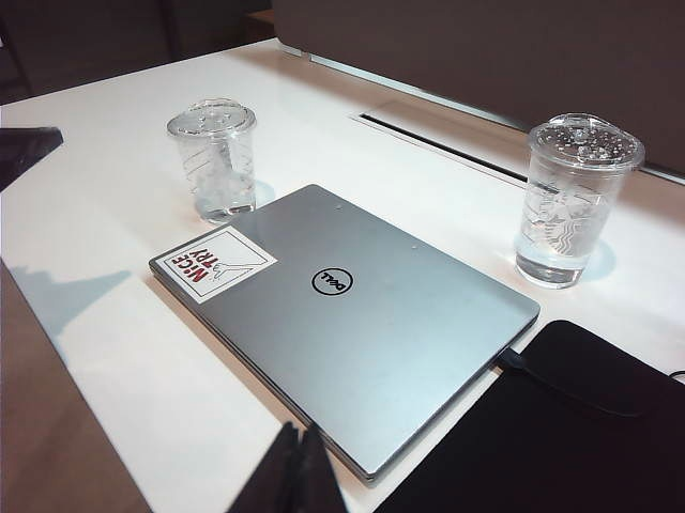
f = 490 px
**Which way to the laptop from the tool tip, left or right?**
right

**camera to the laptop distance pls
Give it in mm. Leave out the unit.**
429

